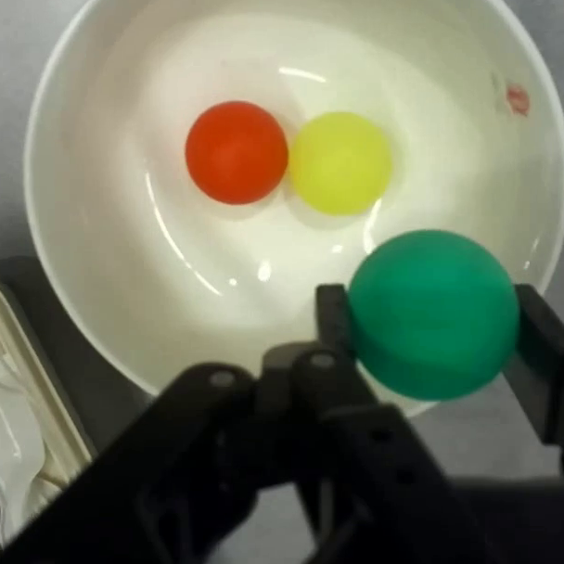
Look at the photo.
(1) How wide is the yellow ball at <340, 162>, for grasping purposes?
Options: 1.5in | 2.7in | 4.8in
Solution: 1.5in
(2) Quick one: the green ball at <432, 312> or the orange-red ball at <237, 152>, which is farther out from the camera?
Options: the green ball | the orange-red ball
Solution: the orange-red ball
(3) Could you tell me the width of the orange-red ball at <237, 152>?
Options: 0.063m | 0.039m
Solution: 0.039m
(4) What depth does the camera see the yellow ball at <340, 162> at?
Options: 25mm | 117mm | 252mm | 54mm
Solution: 252mm
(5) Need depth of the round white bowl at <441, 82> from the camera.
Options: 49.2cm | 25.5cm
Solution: 25.5cm
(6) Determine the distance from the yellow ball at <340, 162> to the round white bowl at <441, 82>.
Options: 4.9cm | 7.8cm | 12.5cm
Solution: 4.9cm
